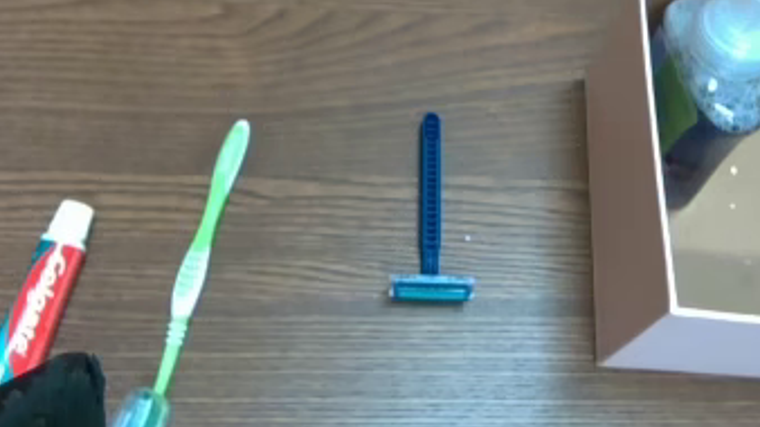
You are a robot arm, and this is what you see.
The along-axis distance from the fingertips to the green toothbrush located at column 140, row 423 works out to 0.165 metres.
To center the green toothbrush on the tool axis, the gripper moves 0.147 metres left and 0.190 metres down.
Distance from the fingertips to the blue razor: 0.287 metres.
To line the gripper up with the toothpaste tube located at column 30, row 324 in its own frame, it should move 0.203 metres left and 0.156 metres down.
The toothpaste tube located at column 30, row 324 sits 0.320 metres from the gripper's fingertips.
